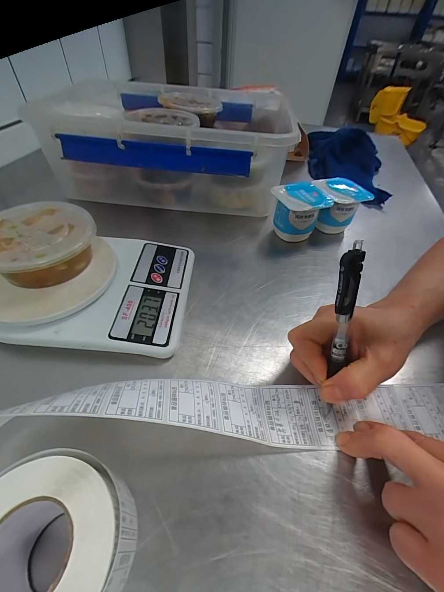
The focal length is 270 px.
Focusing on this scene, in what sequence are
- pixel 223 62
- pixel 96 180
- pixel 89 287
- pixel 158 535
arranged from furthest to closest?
1. pixel 223 62
2. pixel 96 180
3. pixel 89 287
4. pixel 158 535

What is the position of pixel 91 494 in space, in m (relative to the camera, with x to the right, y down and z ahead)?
(-0.070, 0.107, 0.145)

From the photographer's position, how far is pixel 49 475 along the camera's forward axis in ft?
0.484

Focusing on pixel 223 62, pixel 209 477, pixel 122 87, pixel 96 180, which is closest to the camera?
pixel 209 477

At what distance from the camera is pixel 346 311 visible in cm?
19.2

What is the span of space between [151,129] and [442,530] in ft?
1.412

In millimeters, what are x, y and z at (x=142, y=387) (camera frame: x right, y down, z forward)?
(-61, 70, 206)

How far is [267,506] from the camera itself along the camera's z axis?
185 millimetres

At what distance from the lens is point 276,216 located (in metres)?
0.382

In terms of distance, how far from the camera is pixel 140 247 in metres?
0.328

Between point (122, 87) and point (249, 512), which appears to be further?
point (122, 87)

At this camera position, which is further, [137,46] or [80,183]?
[137,46]

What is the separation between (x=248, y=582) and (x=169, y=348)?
164 mm

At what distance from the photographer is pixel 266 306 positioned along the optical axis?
0.340 m

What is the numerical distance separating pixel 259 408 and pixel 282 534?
0.261ft

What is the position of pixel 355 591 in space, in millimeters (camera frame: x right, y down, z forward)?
(79, 175, 159)

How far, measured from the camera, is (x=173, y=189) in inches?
16.02

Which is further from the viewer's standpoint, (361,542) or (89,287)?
(89,287)

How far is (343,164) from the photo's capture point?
562mm

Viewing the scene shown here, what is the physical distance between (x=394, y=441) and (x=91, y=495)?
7.09 inches

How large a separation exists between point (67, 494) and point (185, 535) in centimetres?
8.3

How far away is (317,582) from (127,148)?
44.4 cm

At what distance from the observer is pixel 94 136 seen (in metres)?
0.338
